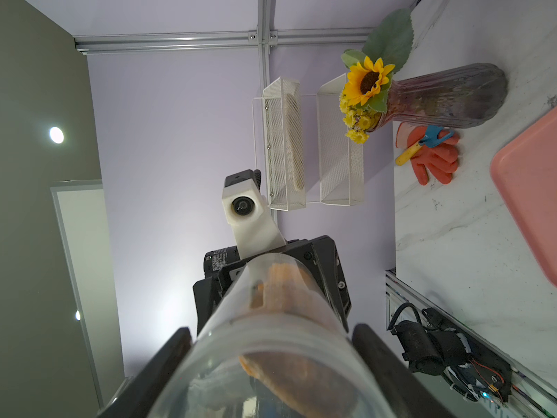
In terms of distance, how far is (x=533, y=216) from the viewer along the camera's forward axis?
0.377 meters

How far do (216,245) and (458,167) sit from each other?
680 mm

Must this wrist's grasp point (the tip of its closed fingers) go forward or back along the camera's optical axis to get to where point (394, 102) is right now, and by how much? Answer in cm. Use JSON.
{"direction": "forward", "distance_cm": 29.7}

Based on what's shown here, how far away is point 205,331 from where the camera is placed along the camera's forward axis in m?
0.079

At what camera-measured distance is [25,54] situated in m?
1.155

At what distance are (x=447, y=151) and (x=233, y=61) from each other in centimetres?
62.8

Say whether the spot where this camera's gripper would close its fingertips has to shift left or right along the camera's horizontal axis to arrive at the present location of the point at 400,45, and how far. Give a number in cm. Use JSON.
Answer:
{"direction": "right", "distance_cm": 18.5}

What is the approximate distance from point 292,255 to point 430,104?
374 mm

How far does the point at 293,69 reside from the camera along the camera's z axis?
2.418 ft

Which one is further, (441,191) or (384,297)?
(384,297)

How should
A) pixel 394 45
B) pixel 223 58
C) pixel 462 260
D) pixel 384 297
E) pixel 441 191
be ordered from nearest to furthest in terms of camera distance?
pixel 394 45
pixel 462 260
pixel 441 191
pixel 223 58
pixel 384 297

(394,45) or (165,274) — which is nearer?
(394,45)

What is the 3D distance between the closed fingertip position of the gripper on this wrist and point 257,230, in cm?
13.9

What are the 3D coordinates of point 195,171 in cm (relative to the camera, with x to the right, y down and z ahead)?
(-27.0, -11.3, 74.8)

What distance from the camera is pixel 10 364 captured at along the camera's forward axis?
3.709 ft

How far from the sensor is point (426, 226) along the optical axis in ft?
2.042

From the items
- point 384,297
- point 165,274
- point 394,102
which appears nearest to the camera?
point 394,102

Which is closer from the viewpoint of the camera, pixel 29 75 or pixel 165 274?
pixel 165 274

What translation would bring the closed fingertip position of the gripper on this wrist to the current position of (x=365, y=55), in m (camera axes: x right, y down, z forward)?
(0.141, -0.277, 0.277)

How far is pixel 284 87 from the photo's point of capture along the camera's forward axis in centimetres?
59.1

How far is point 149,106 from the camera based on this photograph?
71.4cm

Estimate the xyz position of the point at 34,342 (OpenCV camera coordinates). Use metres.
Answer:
(-1.214, 0.620, 1.134)

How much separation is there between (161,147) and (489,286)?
2.898 ft

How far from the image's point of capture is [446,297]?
57.5 cm

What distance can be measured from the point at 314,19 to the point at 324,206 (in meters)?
0.518

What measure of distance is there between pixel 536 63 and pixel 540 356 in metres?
0.420

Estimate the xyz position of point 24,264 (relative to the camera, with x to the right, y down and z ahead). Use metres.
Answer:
(-1.252, 0.253, 1.110)
